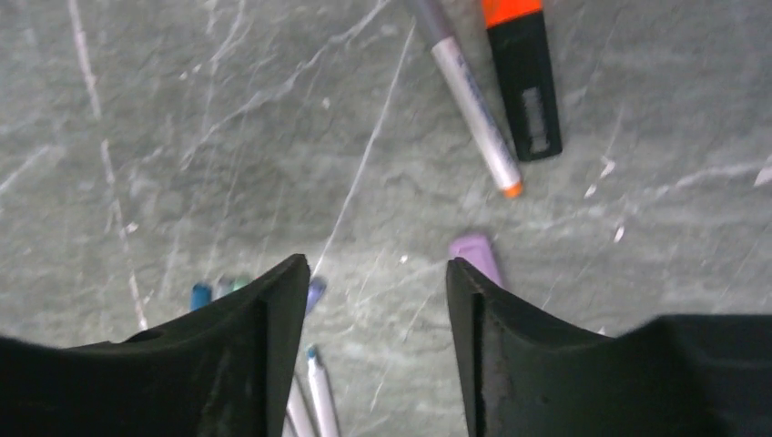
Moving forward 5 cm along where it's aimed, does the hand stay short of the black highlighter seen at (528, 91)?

Yep.

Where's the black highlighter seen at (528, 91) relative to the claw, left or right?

right

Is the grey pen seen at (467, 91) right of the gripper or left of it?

right

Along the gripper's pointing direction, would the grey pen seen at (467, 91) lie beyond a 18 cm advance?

Nope.

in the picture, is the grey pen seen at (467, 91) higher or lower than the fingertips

Higher.

